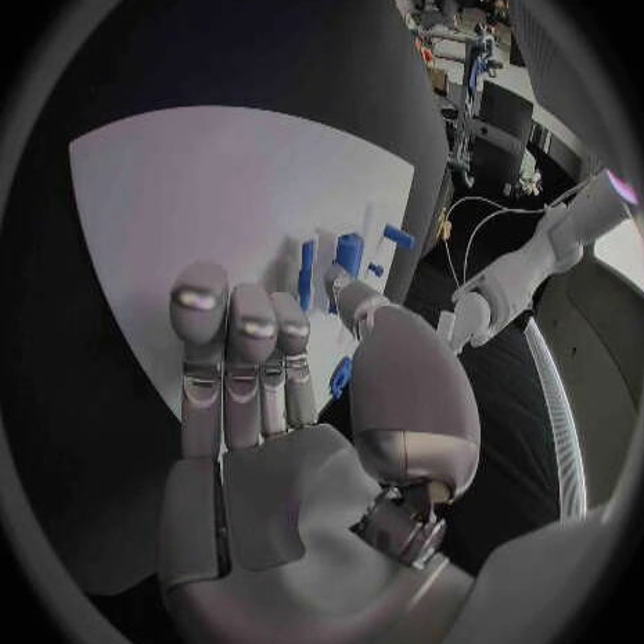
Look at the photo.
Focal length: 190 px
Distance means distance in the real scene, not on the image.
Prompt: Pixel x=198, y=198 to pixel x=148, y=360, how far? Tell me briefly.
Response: Roughly 0.079 metres in a straight line.

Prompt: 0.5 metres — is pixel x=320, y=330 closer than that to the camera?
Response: yes

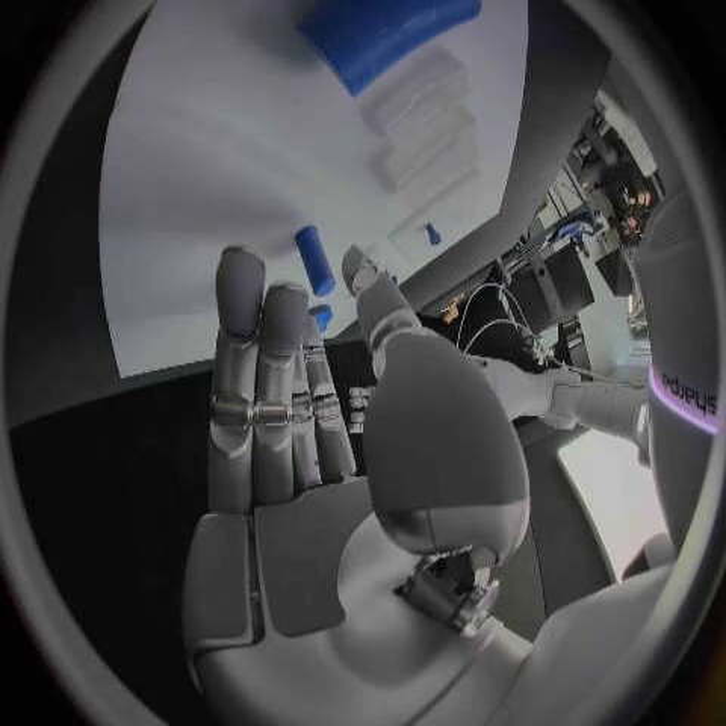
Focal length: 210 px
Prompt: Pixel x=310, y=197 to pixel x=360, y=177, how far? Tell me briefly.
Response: Roughly 0.036 metres in a straight line.

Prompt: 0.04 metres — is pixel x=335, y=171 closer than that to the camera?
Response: no

